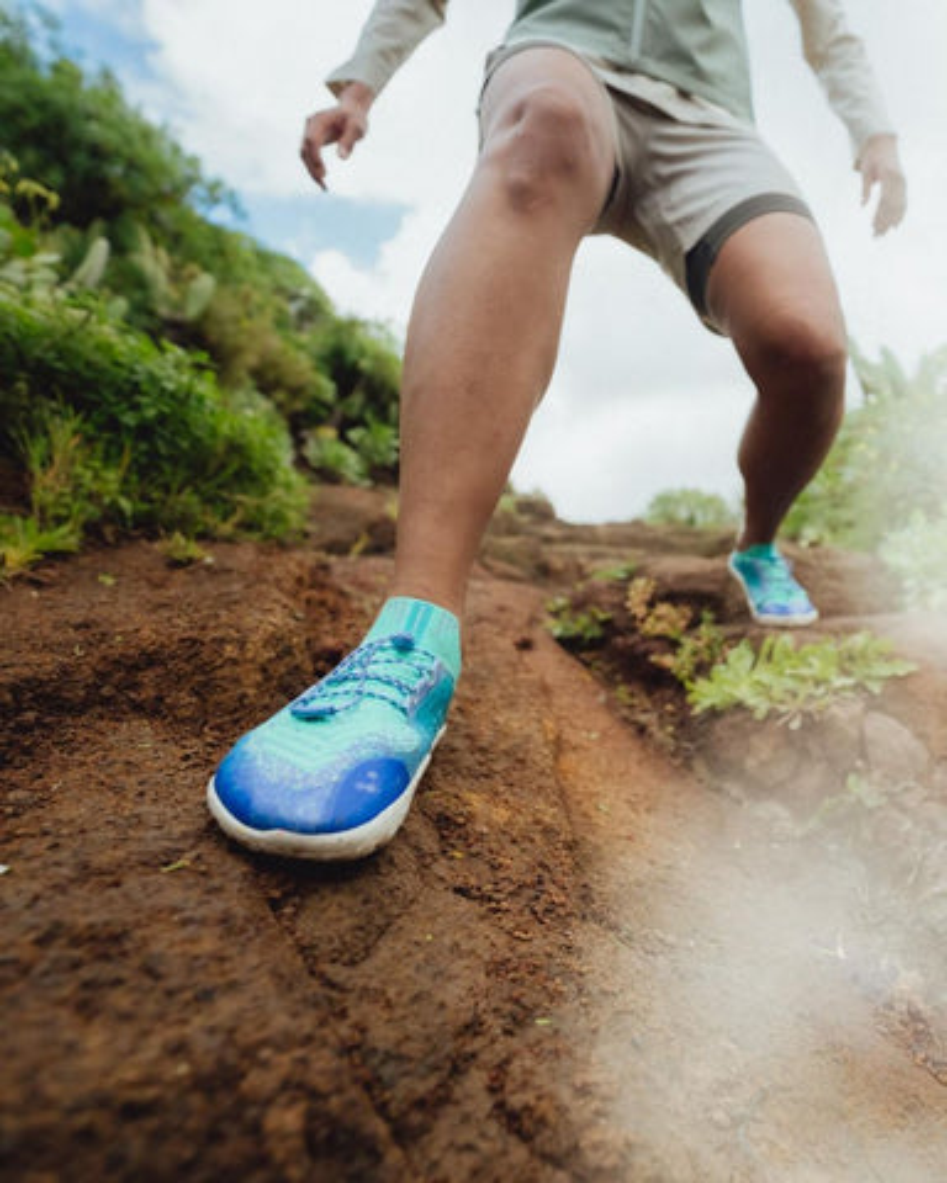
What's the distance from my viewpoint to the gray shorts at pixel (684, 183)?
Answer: roughly 738 millimeters
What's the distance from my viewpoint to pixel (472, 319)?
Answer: roughly 590 millimeters
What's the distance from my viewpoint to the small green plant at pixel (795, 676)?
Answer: roughly 823 millimeters
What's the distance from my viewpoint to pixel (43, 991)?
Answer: roughly 316 millimeters
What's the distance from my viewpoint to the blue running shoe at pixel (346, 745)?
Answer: roughly 462 millimeters
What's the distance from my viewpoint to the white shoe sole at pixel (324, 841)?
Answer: roughly 419 millimeters
